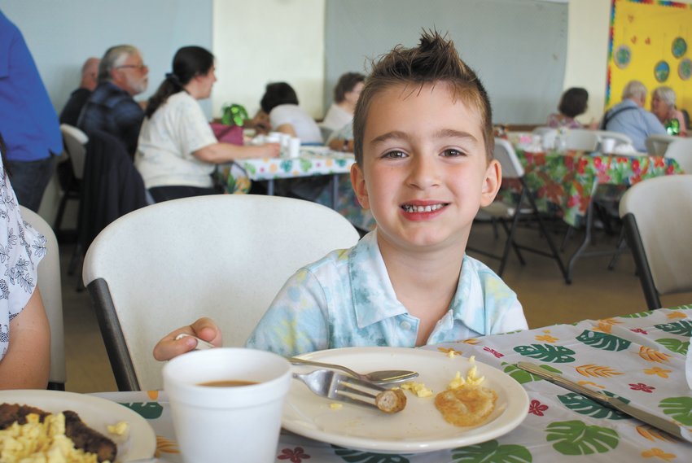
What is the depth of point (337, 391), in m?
0.605
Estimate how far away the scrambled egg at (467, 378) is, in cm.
63.6
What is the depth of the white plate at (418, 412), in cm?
57.2
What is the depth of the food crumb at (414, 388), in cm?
62.6
